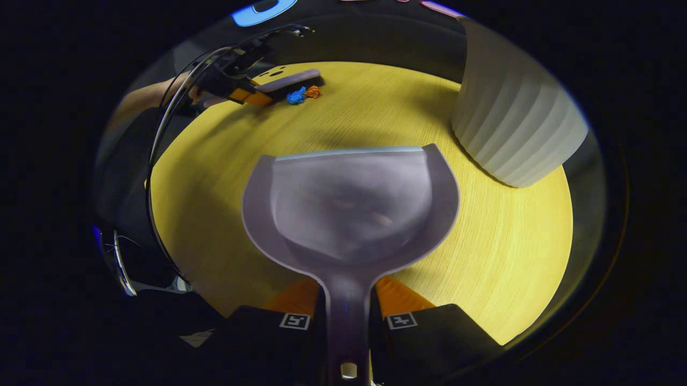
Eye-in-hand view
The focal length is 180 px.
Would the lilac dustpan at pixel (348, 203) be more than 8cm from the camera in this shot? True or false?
true
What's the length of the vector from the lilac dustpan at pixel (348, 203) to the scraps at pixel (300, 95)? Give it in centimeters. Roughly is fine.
26
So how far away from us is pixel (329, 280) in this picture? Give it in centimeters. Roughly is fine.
11
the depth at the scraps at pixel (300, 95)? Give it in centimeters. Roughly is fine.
26
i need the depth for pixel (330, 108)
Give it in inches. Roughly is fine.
10
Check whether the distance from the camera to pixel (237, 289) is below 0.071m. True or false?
false
